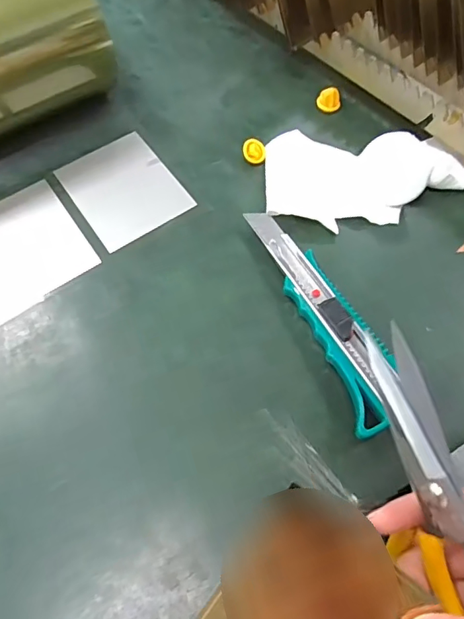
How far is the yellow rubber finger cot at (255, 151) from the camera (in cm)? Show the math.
Edge pixels: (254, 138), (254, 165)
True span ≈ 2.3 cm
Apparent span = 165 - 138 = 27 px
Focal length ≈ 480 px
Distance from the camera = focal length × true span / apparent span = 480 × 2.3 / 27 = 40.9 cm
